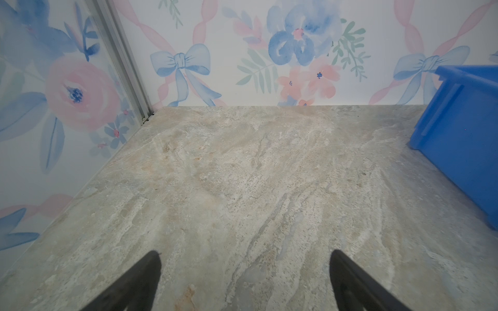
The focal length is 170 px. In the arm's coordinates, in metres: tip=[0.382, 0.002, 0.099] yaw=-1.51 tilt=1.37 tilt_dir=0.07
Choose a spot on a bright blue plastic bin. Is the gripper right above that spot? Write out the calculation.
Bright blue plastic bin: at (450, 150)
Going straight down, the gripper lands at: (250, 310)
Gap right in the image ≈ 0.285 m
Gap up in the image ≈ 0.153 m
Image right, in the arm's axes = (cos(yaw), sin(yaw)) = (cos(-1.51), sin(-1.51)) = (0.061, -0.998)
Image up, in the arm's axes = (-sin(yaw), cos(yaw)) = (0.998, 0.061)
Move = gap right × image right + gap up × image up = 0.285 × (0.061, -0.998) + 0.153 × (0.998, 0.061) = (0.170, -0.275) m
Target = tip + move = (0.382, 0.002) + (0.170, -0.275) = (0.552, -0.273) m
Distance to move = √(0.170² + (-0.275)²) = 0.323 m
Lined up (within 0.02 m)? 0.323 ≥ 0.02, so no
